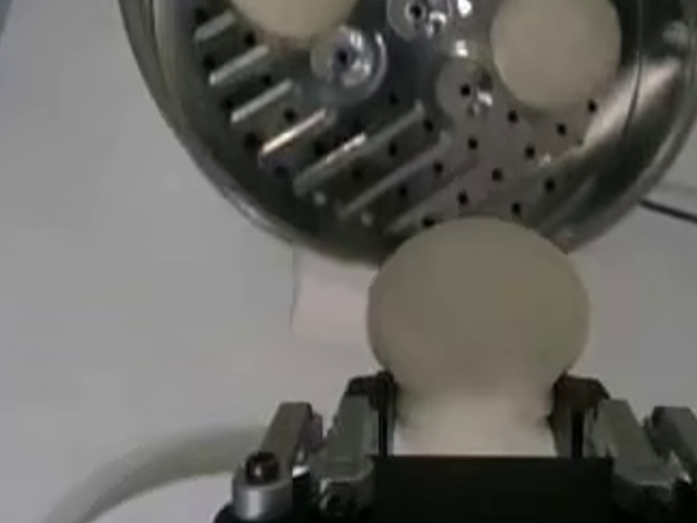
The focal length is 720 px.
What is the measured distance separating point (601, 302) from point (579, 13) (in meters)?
0.27

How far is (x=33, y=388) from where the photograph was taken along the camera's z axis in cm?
51.4

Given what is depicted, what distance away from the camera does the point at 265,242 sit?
21.01 inches

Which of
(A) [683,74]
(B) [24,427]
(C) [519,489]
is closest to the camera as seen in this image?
(C) [519,489]

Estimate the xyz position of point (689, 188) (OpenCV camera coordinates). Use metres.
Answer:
(0.288, -0.061, 0.569)

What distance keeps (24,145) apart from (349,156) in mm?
256

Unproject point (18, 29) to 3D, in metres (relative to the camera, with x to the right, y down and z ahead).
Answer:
(-0.229, -0.164, 0.523)

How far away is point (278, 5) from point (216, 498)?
327 mm

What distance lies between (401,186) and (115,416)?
26.7cm

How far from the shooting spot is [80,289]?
51.9cm

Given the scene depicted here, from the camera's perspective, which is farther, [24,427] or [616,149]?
[24,427]

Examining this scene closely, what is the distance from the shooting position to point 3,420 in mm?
511

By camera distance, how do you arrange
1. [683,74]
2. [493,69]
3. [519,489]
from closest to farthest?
[519,489] → [683,74] → [493,69]

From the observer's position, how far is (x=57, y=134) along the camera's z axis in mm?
522

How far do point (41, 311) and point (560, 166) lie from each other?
360mm

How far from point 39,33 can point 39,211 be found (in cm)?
12.7

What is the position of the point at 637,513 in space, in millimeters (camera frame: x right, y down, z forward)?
(59, 52, 142)

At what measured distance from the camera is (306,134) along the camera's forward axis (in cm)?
39.1

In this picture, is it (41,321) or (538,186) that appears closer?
(538,186)

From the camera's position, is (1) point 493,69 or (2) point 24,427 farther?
(2) point 24,427

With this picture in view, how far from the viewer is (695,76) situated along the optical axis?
0.35 meters

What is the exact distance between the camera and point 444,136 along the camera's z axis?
403mm

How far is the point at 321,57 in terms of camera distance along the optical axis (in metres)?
0.39
